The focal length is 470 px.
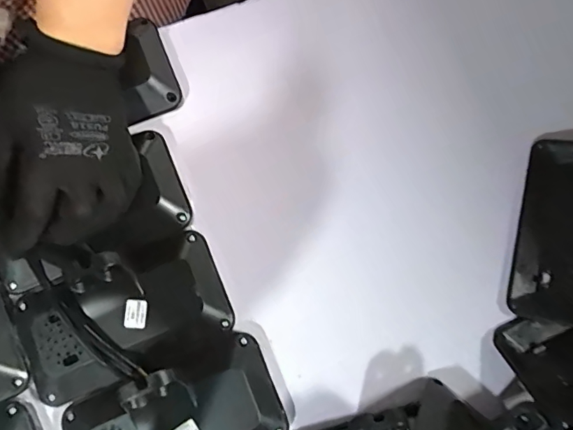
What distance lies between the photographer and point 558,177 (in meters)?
0.414

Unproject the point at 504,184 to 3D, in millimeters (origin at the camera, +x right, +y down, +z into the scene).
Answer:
(195, -27, 414)

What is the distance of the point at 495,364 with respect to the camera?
1.270ft

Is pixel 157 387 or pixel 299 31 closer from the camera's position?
pixel 157 387

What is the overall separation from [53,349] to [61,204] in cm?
11.4

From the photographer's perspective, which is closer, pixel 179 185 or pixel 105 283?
pixel 105 283

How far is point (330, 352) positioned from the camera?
1.286 ft

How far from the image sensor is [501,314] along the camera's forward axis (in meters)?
0.393

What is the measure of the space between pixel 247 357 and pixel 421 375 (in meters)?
0.146

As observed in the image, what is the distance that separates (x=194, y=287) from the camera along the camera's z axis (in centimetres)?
36.9

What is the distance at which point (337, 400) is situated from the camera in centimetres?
38.2

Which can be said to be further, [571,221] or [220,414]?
[571,221]

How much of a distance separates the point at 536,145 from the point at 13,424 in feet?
1.606

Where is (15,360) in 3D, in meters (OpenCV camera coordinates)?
(-0.212, 0.113, 0.370)

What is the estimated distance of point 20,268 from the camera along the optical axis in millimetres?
372

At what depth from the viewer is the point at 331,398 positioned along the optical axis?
15.06 inches

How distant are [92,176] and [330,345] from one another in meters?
0.230

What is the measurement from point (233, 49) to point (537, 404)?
0.398m

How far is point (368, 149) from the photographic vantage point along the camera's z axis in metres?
0.463

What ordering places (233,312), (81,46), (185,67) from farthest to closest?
1. (185,67)
2. (233,312)
3. (81,46)

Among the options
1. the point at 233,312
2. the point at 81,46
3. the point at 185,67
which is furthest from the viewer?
the point at 185,67

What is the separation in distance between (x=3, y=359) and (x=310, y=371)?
240 millimetres

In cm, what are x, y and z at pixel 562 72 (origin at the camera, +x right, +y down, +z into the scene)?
(24.4, -12.6, 41.0)
